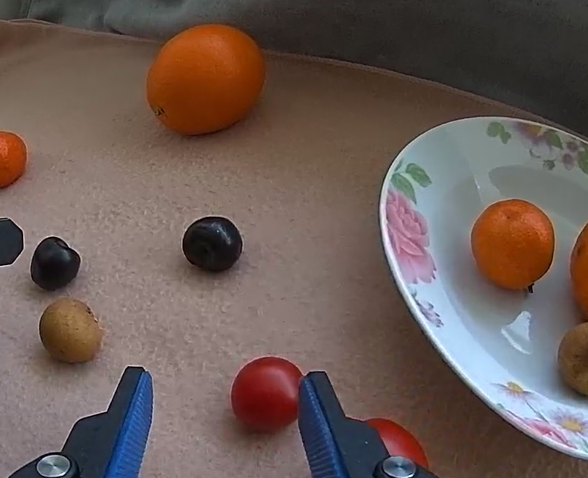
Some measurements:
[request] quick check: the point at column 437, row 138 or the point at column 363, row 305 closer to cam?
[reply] The point at column 363, row 305.
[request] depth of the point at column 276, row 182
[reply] 228 millimeters.
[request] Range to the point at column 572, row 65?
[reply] 216 millimeters.
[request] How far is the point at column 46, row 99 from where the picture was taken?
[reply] 304 millimeters.
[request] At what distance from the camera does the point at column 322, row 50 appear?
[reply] 286 millimeters.
